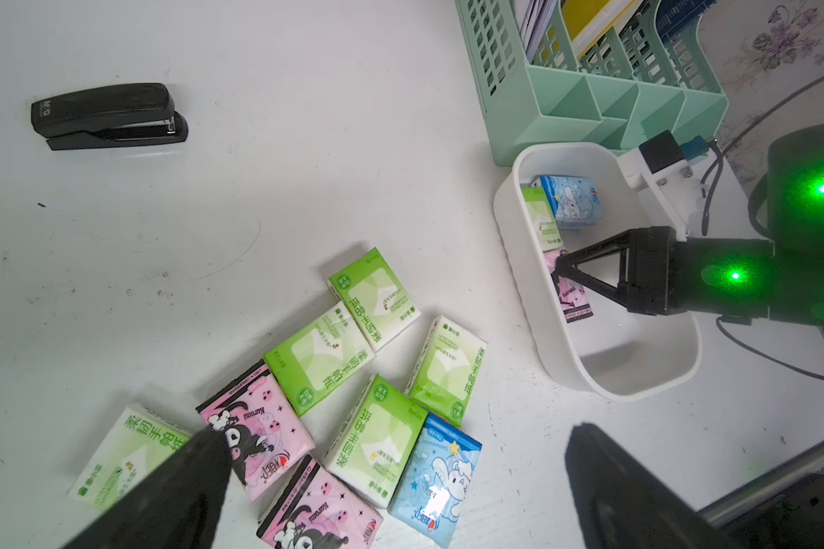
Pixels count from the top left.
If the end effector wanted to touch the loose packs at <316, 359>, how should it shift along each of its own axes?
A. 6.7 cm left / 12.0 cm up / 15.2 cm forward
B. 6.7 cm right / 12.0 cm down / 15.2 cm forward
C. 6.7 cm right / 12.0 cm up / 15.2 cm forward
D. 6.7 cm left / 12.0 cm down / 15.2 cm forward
D
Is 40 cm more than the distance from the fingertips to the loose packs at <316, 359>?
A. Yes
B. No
A
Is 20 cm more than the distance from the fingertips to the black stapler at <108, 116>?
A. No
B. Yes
A
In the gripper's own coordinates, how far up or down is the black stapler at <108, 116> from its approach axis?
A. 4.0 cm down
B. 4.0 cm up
B
